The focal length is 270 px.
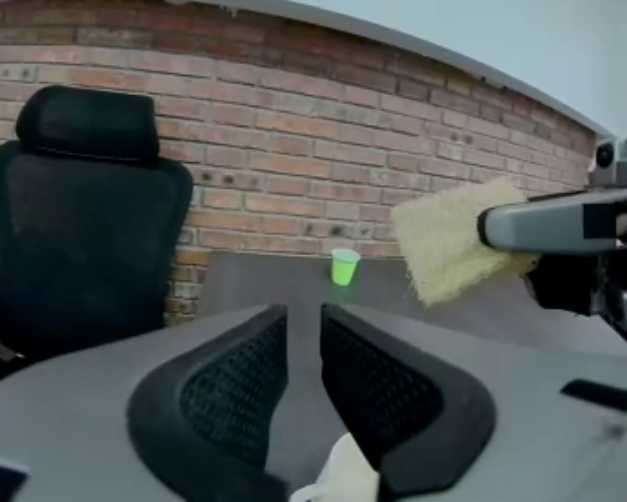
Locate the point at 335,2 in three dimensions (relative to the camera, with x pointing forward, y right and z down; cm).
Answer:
(48.6, 6.0, -59.1)

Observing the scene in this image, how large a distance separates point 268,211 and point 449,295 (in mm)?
699

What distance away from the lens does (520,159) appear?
3.231 feet

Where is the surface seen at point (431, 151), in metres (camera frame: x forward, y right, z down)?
(0.862, 0.414, -0.325)

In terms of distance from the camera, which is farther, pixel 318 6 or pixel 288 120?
pixel 288 120

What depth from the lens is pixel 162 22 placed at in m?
0.513

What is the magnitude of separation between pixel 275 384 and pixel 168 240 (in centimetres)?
62.9

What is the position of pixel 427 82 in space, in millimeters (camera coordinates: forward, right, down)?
(761, 396, -541)

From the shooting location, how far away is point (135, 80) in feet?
1.853

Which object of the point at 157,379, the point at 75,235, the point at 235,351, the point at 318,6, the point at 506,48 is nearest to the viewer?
the point at 157,379

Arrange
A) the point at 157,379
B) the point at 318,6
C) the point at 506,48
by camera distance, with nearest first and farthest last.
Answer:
the point at 157,379, the point at 318,6, the point at 506,48

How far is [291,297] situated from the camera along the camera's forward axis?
661mm

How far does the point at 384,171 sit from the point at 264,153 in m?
0.390

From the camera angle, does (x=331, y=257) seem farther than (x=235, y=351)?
Yes

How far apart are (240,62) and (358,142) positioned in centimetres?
42.6

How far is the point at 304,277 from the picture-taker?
0.763m

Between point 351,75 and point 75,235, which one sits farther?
point 351,75

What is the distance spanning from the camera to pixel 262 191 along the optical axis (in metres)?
0.776

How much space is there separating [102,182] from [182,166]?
203 mm

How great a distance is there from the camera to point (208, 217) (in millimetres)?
768

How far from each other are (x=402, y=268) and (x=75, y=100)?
105.4cm

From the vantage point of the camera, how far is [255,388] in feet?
0.330

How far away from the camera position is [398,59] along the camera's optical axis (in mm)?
707
